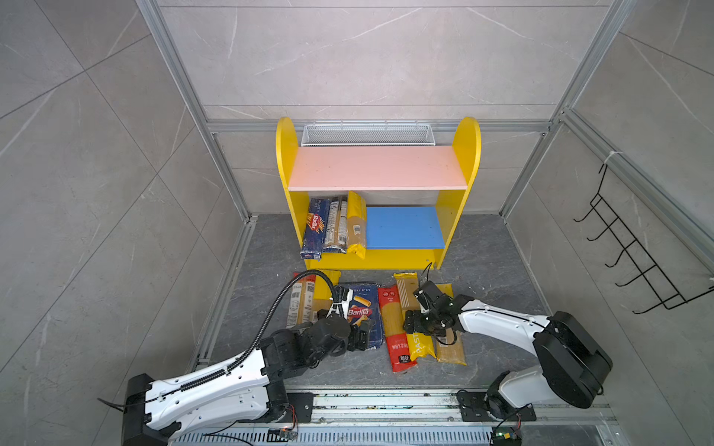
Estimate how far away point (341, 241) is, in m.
0.911
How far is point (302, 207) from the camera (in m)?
0.996
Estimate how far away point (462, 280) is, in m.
1.014
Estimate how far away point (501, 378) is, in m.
0.676
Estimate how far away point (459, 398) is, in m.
0.760
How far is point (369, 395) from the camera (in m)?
0.784
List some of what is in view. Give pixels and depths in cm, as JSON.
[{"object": "blue Barilla spaghetti box", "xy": [314, 237], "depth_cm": 91.4}, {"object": "aluminium base rail", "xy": [387, 417], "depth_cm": 74.1}, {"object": "yellow shelf unit", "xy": [424, 187], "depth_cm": 73.2}]
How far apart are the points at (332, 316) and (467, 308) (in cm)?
30.9
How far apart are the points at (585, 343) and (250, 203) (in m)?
1.215
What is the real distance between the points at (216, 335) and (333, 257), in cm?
46.5
